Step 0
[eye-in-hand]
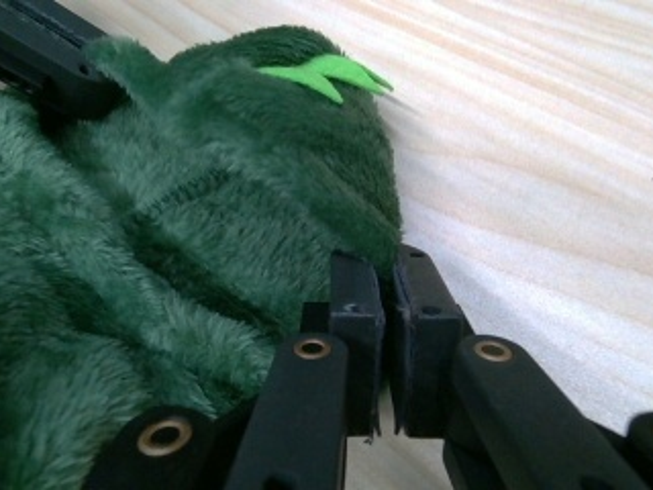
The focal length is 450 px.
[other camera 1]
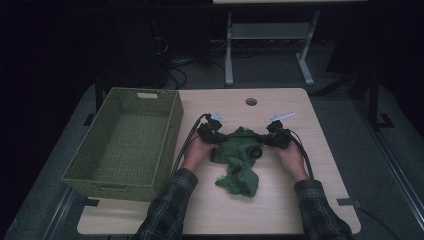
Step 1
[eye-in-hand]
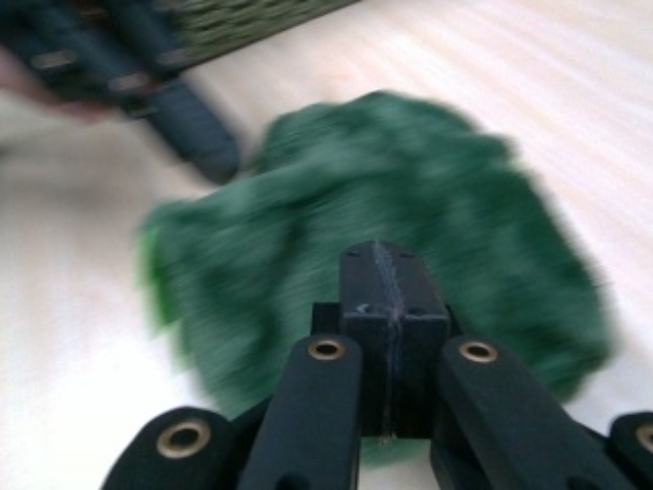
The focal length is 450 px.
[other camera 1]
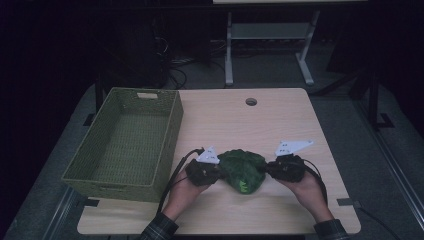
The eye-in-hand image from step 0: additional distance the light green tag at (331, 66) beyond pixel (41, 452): 1.4 inches
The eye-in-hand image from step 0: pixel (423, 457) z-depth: 4.0 inches
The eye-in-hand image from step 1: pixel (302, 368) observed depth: 2.6 inches
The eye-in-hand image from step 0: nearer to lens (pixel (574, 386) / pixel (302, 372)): Pixel (302, 372)
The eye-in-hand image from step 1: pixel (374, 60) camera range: 11.8 inches
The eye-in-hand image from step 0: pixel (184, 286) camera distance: 3.9 inches
